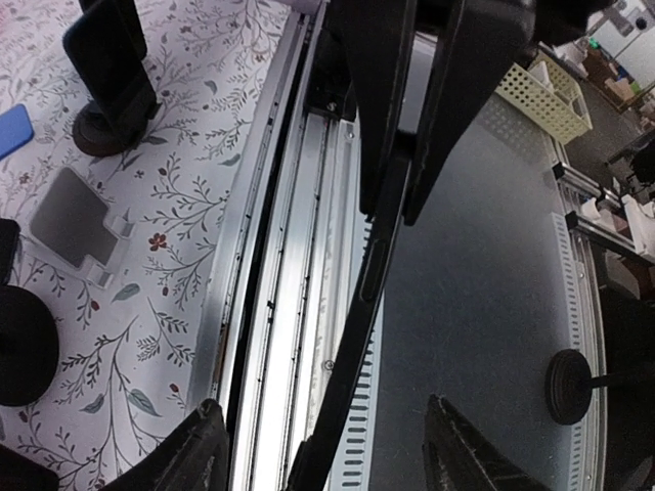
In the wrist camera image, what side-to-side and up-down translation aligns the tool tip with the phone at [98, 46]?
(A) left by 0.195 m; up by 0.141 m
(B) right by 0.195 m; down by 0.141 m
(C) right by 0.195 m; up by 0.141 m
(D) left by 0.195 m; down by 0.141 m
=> (A) left by 0.195 m; up by 0.141 m
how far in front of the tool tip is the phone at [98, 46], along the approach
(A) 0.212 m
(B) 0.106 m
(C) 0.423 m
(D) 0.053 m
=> (A) 0.212 m
